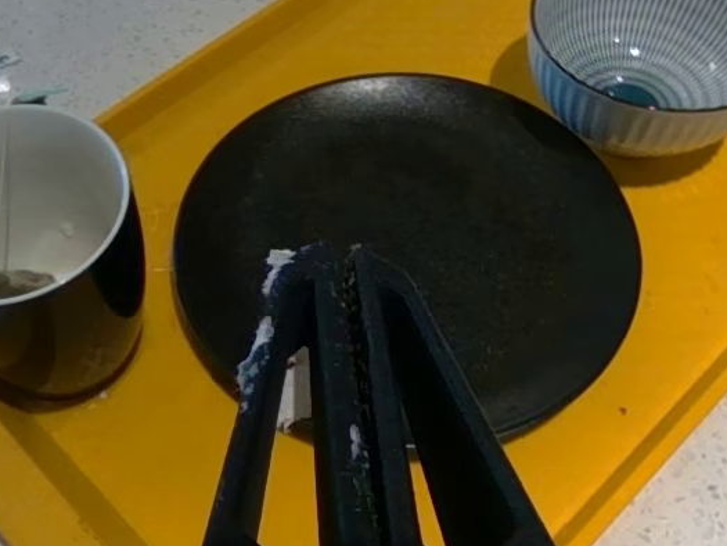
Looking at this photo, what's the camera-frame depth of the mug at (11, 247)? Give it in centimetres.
The distance from the camera to the mug at (11, 247) is 36 cm.
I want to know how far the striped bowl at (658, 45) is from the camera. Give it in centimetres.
The striped bowl at (658, 45) has a depth from the camera of 48 cm.
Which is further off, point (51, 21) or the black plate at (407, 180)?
Comparing point (51, 21) with the black plate at (407, 180), the object at greater depth is point (51, 21).
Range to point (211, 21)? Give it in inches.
From where the picture was taken, point (211, 21) is about 20 in away.
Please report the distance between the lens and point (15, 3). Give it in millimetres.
Point (15, 3) lies at roughly 515 mm from the camera.
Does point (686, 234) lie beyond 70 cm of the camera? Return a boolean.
False
